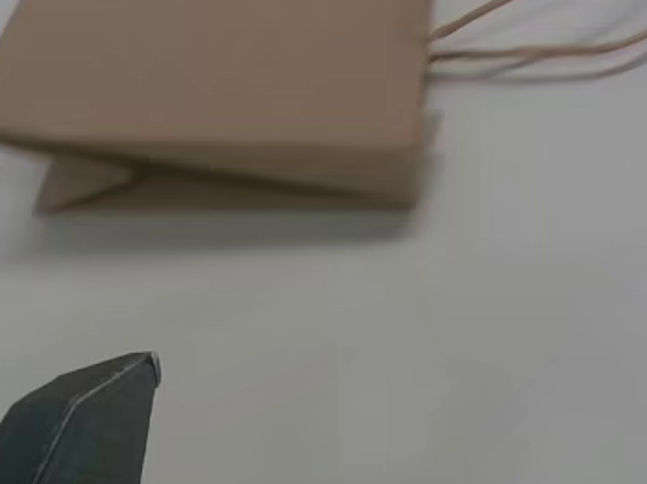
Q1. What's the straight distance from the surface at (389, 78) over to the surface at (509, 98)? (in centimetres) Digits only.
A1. 4.7

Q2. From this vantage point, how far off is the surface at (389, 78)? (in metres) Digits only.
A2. 0.228

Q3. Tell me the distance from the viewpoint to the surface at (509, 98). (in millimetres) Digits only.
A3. 249

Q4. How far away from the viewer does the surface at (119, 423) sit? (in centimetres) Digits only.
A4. 8.3

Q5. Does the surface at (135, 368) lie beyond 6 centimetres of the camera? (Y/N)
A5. Y

